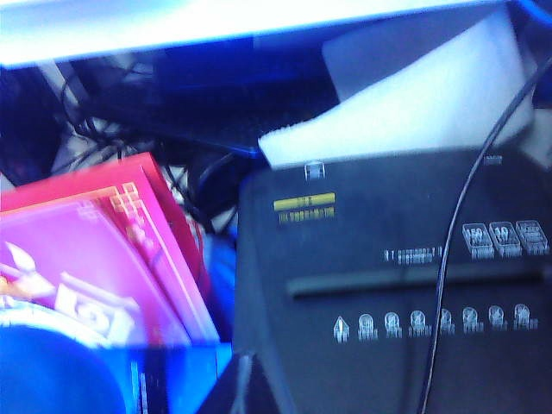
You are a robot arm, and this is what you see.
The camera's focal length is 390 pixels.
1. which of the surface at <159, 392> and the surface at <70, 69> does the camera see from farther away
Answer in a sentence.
The surface at <70, 69> is the more distant one.
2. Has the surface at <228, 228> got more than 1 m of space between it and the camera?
no
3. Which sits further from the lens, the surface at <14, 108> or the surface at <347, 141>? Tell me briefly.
The surface at <14, 108>, I'd say.
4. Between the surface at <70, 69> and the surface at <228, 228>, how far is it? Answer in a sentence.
It's about 0.483 m.
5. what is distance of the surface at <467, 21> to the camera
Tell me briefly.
Roughly 0.390 m.
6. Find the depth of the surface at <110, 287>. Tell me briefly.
Somewhere near 0.464 m.
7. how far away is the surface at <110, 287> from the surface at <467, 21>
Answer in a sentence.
I get 0.481 m.
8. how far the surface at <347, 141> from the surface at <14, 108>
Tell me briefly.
About 0.586 m.
